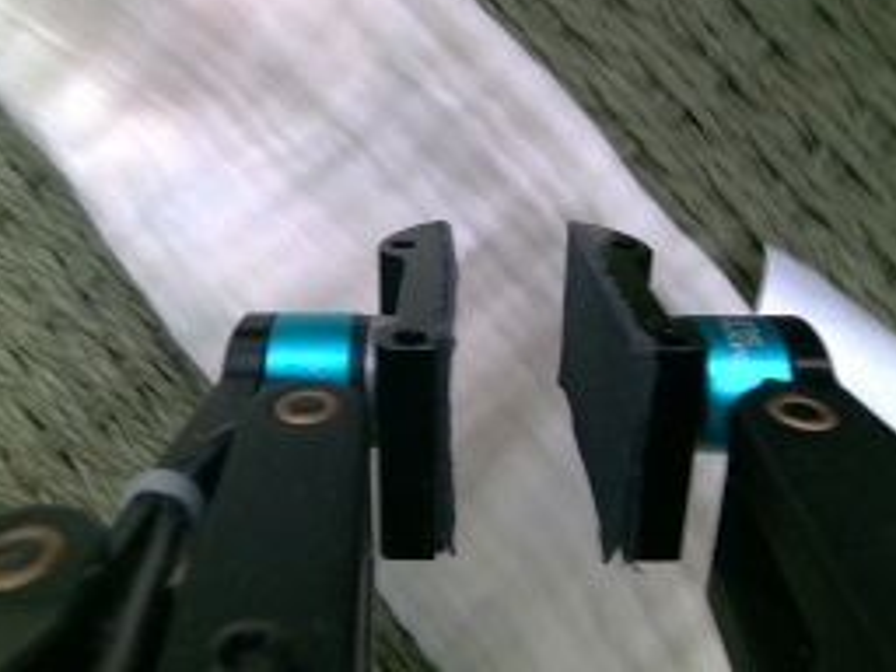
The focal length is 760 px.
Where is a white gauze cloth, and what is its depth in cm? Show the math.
Pixel: (278, 99)
Endpoints: (169, 323), (516, 45)
Span in pixels = sqrt((516 - 169)^2 + (323 - 45)^2) = 445 px
Actual span ≈ 8.4 cm
Distance from the camera = focal length * actual span / span in pixels = 760 * 8.4 / 445 = 14.3 cm
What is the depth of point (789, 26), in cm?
13.4
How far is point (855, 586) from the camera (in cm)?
5.1
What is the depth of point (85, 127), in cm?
14.7
